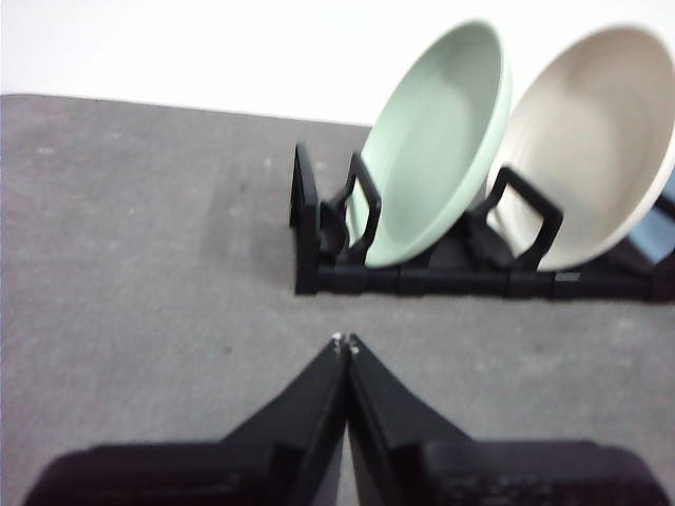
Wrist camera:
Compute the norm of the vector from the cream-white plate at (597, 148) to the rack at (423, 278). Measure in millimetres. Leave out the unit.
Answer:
188
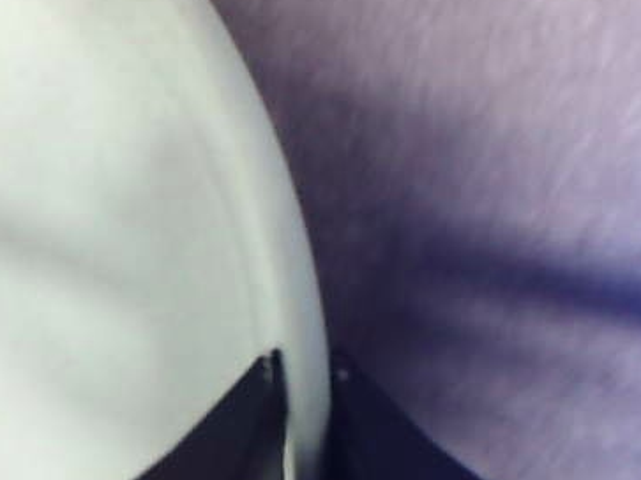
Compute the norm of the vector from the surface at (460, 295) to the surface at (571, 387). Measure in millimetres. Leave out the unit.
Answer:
26
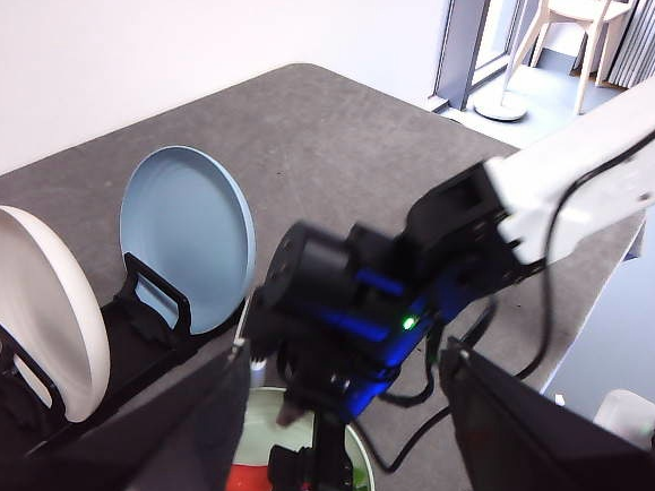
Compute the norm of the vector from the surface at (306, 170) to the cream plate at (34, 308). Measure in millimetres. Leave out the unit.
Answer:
472
